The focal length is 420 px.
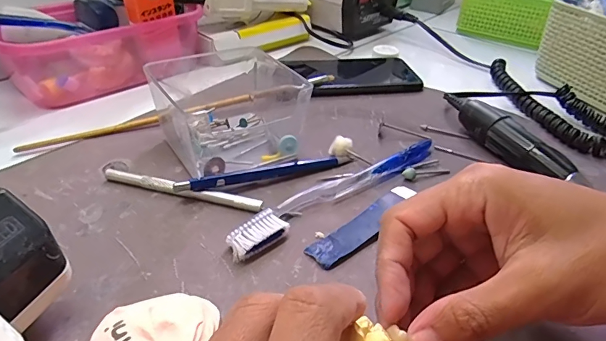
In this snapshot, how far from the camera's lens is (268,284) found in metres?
0.234

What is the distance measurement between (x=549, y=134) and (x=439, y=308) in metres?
0.276

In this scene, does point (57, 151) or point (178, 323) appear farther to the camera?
point (57, 151)

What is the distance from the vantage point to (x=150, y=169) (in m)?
0.314

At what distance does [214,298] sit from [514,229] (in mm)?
150

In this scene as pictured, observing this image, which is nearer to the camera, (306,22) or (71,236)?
(71,236)

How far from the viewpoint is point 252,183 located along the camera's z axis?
0.981 ft

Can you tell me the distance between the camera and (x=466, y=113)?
14.46 inches

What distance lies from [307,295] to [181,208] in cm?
18.1

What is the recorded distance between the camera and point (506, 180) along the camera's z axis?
7.17 inches

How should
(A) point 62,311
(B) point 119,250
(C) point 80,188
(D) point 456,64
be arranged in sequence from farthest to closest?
(D) point 456,64 > (C) point 80,188 > (B) point 119,250 > (A) point 62,311

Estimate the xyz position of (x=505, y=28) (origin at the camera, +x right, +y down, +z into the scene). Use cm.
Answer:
(27.9, -19.5, 58.5)

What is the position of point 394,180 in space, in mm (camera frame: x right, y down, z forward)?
(67, 8, 314)

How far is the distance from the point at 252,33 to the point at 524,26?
0.364m

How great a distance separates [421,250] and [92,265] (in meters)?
0.179

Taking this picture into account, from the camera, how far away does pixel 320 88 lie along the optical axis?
0.420 m

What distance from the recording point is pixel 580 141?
35.9 centimetres

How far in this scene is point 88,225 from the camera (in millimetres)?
264

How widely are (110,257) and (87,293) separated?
0.026 meters

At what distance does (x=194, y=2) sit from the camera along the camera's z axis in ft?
1.488

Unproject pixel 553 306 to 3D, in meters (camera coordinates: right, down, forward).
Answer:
(0.094, 0.051, 0.160)

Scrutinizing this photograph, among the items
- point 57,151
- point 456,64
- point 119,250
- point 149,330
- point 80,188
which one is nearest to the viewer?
point 149,330

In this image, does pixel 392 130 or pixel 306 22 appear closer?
pixel 392 130
